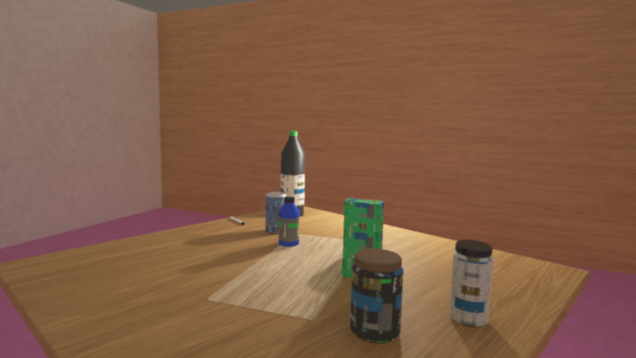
Compute the depth of the can at x=273, y=211 in camera coordinates. Tell me briefly.

Around 122.7 cm.

Estimate the camera's range to the bottle at x=293, y=171. Answer in a sentence.

The camera is 143.0 cm from the bottle at x=293, y=171.

between the spot at pixel x=283, y=188 and the box at x=360, y=229 which is further from camera
Answer in a sentence.

The spot at pixel x=283, y=188 sits farther back.

What's farther from the viewpoint: the spot at pixel x=297, y=233 or the spot at pixel x=247, y=227? Tell me briefly.

The spot at pixel x=247, y=227, by depth.

From the viewpoint of this shot, is the spot at pixel x=343, y=258 under 230 cm away? Reply YES or NO.

YES

